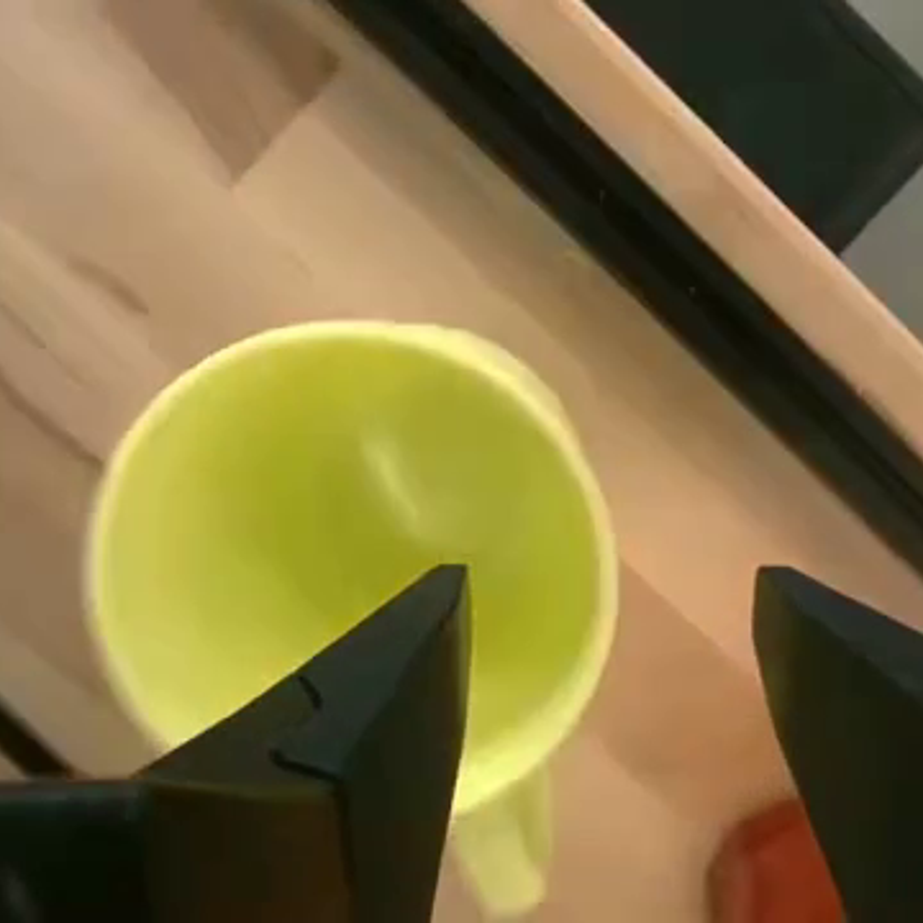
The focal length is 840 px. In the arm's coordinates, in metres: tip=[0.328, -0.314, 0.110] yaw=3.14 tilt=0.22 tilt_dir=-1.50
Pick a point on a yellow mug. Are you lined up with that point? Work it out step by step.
Yellow mug: pixel (349, 555)
Spot straight below the gripper: (606, 474)
Error right in the image ≈ -0.062 m
Error up in the image ≈ -0.015 m
Image right, in the arm's axes = (cos(yaw), sin(yaw)) = (cos(3.14), sin(3.14)) = (-1.000, 0.002)
Image up, in the arm's axes = (-sin(yaw), cos(yaw)) = (-0.002, -1.000)
Move = error right × image right + error up × image up = -0.062 × (-1.000, 0.002) + (-0.015) × (-0.002, -1.000) = (0.062, 0.015) m
Target = tip + move = (0.328, -0.314) + (0.062, 0.015) = (0.390, -0.299) m
Distance to move = √(0.062² + 0.015²) = 0.064 m
Lined up (within 0.02 m)? 0.064 ≥ 0.02, so no
